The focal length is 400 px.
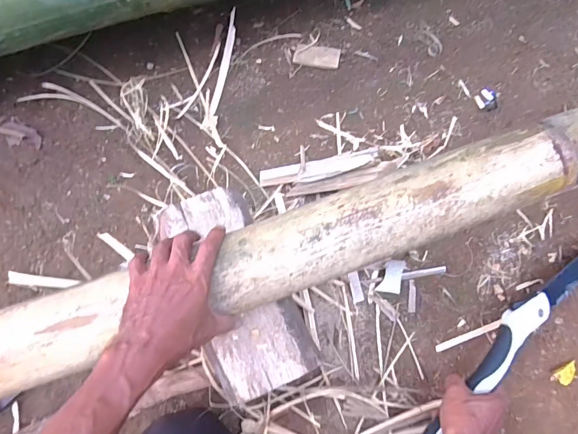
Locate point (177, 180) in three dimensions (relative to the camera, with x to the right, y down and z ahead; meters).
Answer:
(-0.185, -0.060, 0.660)

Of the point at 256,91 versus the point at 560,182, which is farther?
the point at 256,91

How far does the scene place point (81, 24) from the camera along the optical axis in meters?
0.531

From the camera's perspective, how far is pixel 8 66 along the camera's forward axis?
0.715 metres

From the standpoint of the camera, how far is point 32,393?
600 mm

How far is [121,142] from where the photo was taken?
69.6cm

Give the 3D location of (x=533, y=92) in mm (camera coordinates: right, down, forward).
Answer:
(442, -225, 719)

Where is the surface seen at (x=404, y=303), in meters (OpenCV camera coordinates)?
(0.184, 0.138, 0.633)

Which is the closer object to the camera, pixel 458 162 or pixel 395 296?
pixel 458 162

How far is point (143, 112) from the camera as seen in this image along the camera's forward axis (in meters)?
0.684

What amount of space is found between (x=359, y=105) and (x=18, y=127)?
23.57 inches

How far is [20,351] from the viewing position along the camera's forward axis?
400 mm

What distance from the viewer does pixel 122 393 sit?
0.310 m

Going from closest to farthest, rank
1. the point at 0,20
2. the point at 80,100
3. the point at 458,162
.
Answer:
1. the point at 458,162
2. the point at 0,20
3. the point at 80,100

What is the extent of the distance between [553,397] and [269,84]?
68.6 centimetres

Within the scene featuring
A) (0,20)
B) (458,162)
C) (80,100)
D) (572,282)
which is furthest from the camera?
(80,100)

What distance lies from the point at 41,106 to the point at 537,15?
36.49 inches

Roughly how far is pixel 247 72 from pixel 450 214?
47.6 cm

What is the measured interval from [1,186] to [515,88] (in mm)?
915

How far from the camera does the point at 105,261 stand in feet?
2.122

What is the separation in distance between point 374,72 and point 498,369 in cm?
53.4

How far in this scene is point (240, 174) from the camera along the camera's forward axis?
685 millimetres

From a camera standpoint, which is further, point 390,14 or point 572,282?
point 390,14
